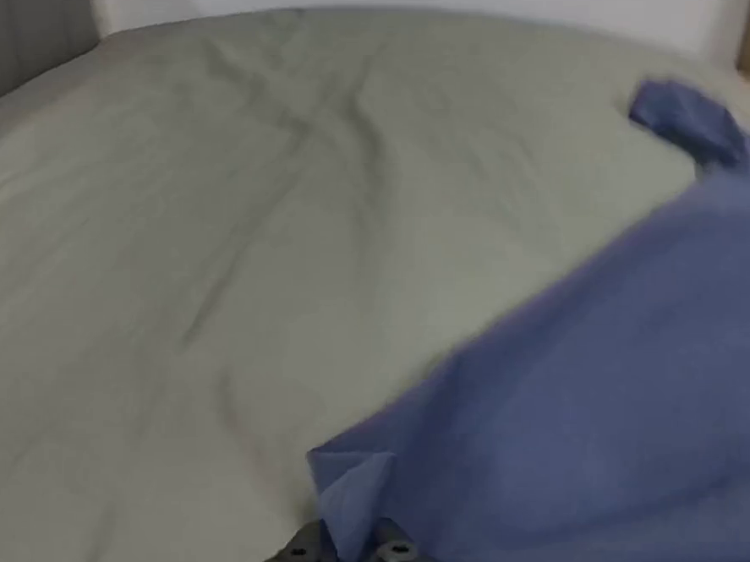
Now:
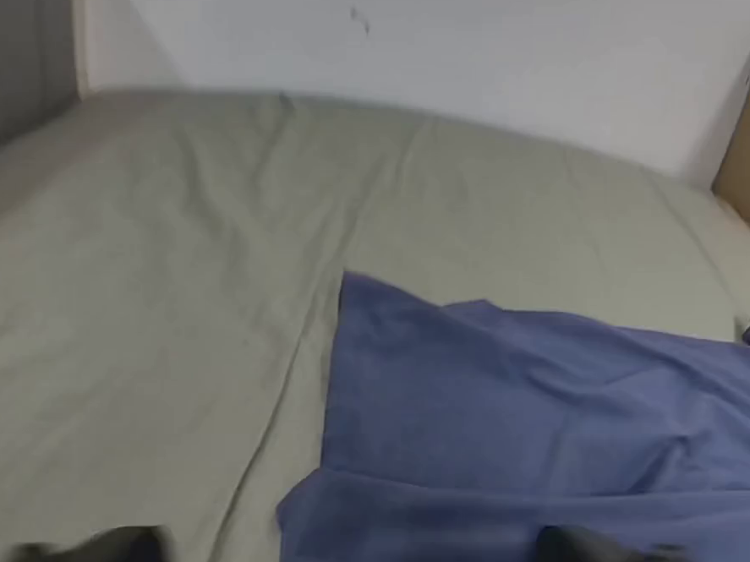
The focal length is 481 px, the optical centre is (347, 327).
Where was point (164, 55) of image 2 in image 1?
out of view
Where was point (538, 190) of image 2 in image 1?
[552, 50]
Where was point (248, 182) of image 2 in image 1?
[268, 55]
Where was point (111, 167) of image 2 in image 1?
[137, 66]
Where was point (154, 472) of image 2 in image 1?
[183, 218]
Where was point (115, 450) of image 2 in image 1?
[146, 212]
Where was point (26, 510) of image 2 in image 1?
[53, 267]
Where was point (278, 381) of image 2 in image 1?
[305, 153]
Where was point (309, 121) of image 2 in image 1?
[324, 19]
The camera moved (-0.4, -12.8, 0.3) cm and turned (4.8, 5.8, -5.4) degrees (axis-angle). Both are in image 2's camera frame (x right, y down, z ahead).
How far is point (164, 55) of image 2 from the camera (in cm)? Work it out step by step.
In image 1: out of view, so can't triangulate
Estimated depth ~ 84.6 cm
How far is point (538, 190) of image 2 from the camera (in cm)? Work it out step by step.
In image 1: (552, 50)
Lens distortion: too large to triangulate
Estimated depth ~ 64.4 cm
